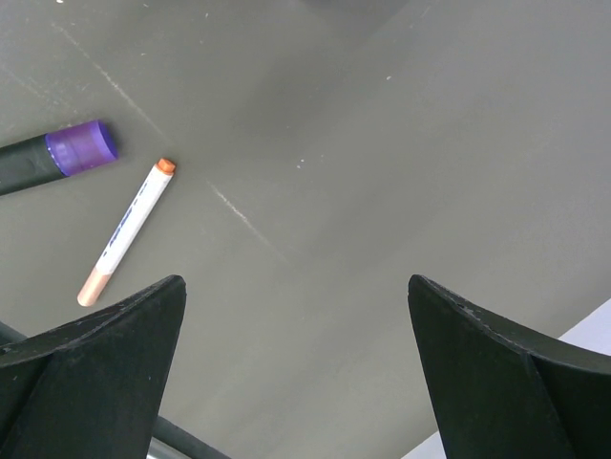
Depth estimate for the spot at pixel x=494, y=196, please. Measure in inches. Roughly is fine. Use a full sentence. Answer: The spot at pixel x=494, y=196 appears at a camera distance of 13 in.
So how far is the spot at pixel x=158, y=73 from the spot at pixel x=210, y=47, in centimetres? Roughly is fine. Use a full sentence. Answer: Measured in 3D, the distance from the spot at pixel x=158, y=73 to the spot at pixel x=210, y=47 is 4 cm.
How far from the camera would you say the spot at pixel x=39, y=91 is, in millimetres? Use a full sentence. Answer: In this image, the depth of the spot at pixel x=39, y=91 is roughly 221 mm.
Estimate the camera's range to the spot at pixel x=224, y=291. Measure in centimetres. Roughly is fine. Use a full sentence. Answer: The camera is separated from the spot at pixel x=224, y=291 by 30 cm.
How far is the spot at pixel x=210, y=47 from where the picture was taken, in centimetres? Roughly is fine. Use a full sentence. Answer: The camera sees the spot at pixel x=210, y=47 at a depth of 23 cm.
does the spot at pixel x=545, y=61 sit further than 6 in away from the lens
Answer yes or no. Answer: Yes
